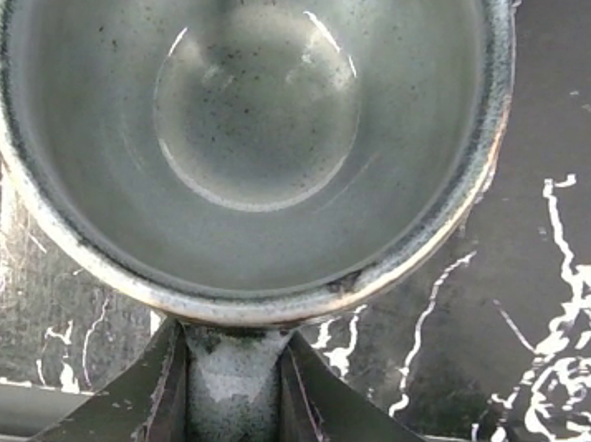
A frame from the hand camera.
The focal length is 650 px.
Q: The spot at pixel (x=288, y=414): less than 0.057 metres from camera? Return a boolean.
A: false
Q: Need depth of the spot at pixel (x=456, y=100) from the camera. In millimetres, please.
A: 108 millimetres
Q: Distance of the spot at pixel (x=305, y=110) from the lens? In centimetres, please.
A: 13.6 centimetres
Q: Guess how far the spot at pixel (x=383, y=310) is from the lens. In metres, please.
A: 0.265 metres
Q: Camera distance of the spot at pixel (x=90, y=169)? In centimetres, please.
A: 11.5 centimetres
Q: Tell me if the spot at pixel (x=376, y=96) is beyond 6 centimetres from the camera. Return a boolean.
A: true
